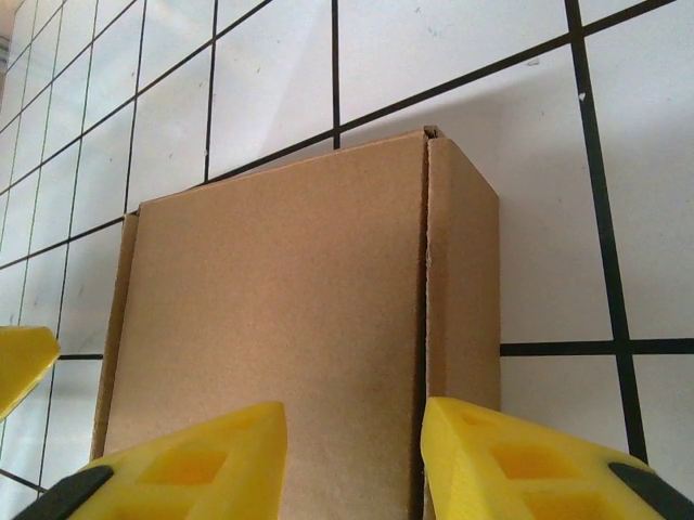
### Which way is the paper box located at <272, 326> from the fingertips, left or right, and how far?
left 2.5 centimeters

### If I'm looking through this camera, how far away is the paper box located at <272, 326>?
13.1 centimeters

